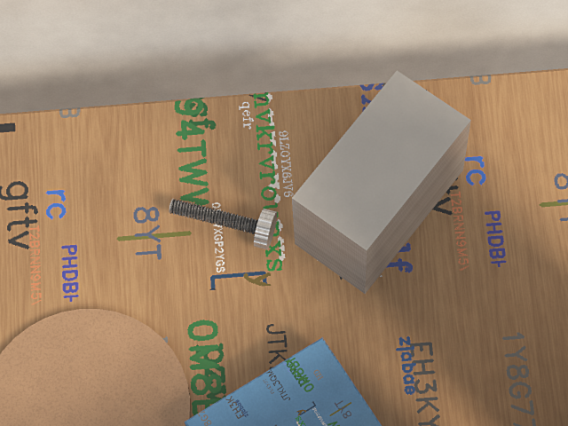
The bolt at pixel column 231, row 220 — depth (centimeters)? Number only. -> 91.3
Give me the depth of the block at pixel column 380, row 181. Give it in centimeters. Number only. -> 86.6
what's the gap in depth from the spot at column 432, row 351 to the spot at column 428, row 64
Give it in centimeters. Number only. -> 15.5
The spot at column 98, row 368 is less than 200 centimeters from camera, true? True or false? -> True.
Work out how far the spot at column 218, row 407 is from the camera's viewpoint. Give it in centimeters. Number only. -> 86.4
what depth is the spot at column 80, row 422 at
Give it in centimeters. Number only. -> 88.7
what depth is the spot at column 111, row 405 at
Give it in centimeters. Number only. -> 88.9
